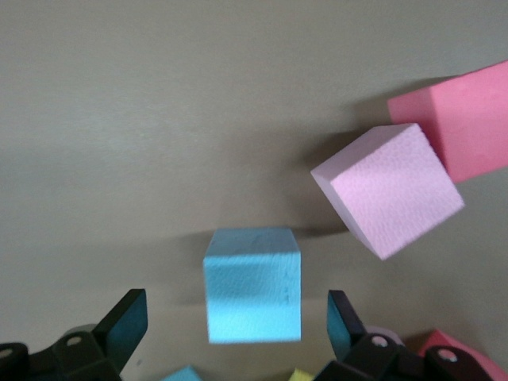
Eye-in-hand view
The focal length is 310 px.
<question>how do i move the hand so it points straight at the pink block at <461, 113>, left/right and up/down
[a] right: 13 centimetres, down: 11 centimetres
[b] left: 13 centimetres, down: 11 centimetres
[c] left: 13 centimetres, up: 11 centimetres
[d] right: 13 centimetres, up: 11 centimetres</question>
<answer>d</answer>
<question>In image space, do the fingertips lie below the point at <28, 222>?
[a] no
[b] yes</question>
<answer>b</answer>
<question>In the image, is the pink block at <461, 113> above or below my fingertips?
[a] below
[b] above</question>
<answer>b</answer>
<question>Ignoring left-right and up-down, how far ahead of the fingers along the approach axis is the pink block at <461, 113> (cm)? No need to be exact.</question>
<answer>2 centimetres</answer>
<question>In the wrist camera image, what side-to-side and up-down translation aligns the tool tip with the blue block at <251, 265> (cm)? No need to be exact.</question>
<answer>right: 1 centimetre, up: 2 centimetres</answer>
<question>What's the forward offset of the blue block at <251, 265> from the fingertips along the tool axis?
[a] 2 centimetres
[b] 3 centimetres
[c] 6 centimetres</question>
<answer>a</answer>
